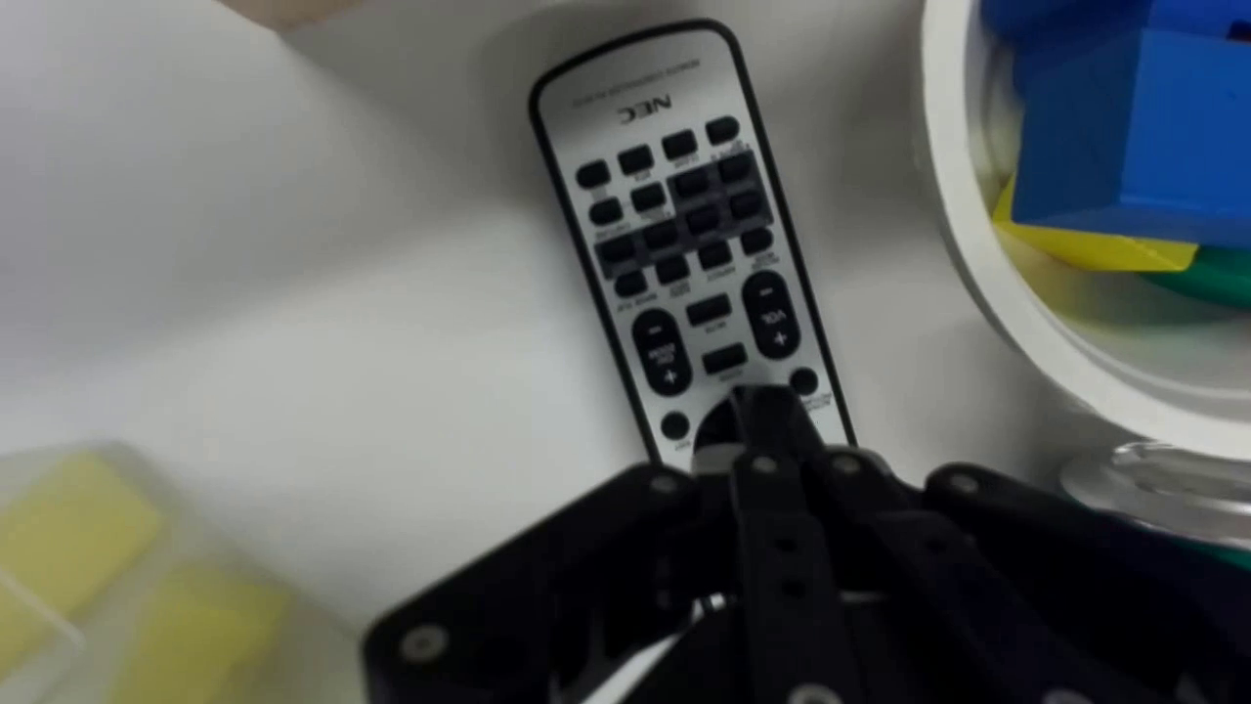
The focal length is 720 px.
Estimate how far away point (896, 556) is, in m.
0.095
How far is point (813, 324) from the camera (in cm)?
17.1
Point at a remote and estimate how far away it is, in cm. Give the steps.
Position in the image: (645, 113)
Edge pixels: (589, 284), (790, 224)
Span in pixels = sqrt((790 - 589)^2 + (284 - 224)^2) = 210 px
True span ≈ 4.9 cm
Depth = focal length * true span / span in pixels = 720 * 4.9 / 210 = 16.8 cm
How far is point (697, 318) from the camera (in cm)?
16.8
